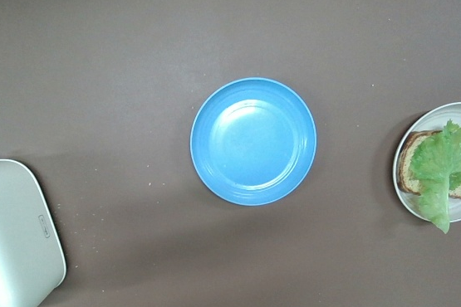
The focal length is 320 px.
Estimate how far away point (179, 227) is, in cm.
55.3
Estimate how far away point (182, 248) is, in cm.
56.1
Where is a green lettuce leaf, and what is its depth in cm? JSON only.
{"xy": [442, 160], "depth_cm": 49.2}
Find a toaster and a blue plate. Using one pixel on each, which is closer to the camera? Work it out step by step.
Toaster: pixel (2, 258), depth ≈ 39.8 cm
Blue plate: pixel (253, 129), depth ≈ 51.2 cm
Comparison: 39.8 < 51.2
Closer to the camera: toaster
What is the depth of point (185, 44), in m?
0.489
